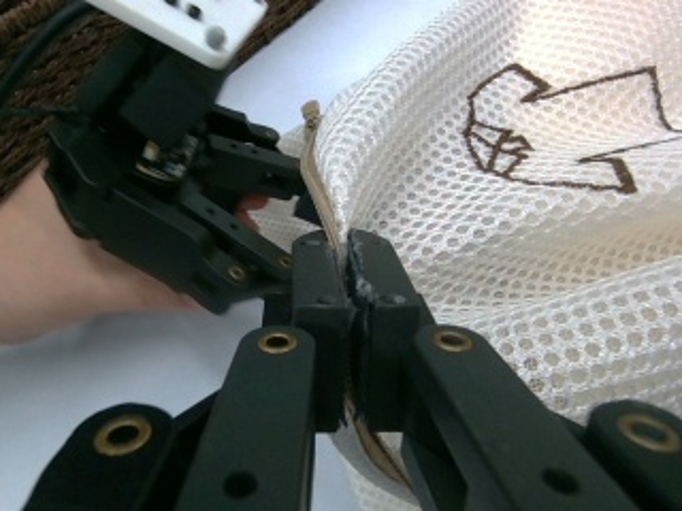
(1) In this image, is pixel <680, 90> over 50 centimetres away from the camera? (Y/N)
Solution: N
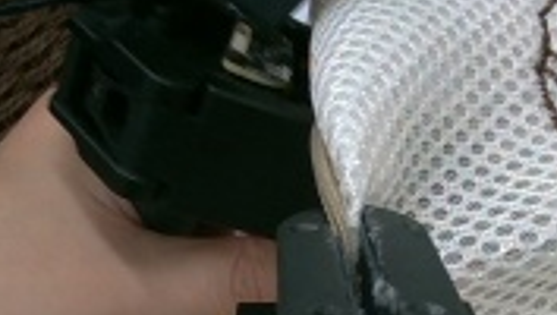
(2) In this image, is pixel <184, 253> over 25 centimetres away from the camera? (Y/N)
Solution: N
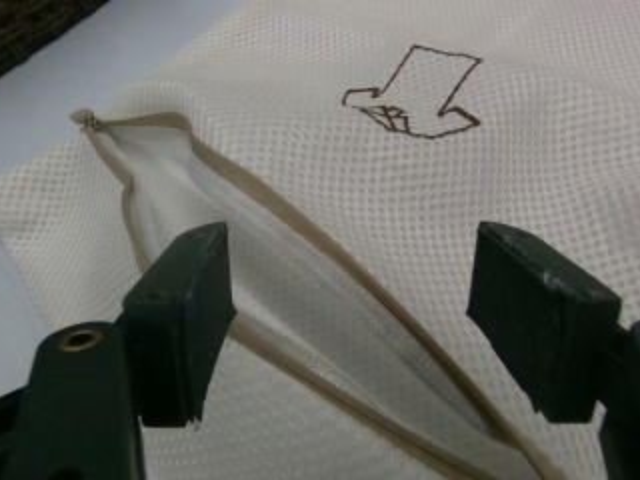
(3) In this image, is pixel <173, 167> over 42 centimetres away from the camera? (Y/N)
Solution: N
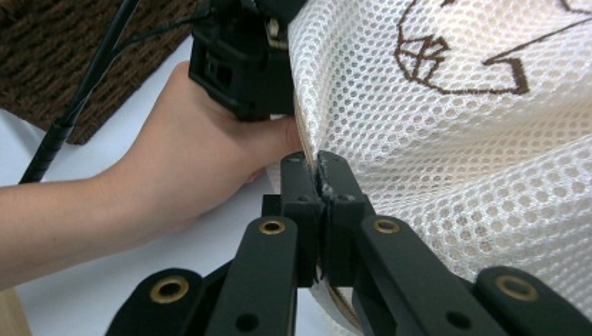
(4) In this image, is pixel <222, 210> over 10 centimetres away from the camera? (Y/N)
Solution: Y
